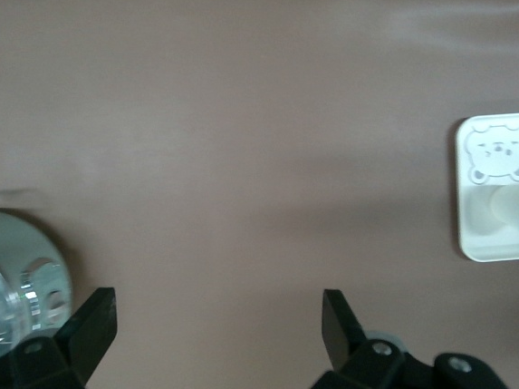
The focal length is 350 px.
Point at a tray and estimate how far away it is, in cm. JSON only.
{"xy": [464, 227], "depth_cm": 53.4}
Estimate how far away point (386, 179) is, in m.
0.535
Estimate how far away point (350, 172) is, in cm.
53.4
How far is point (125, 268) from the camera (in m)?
0.537
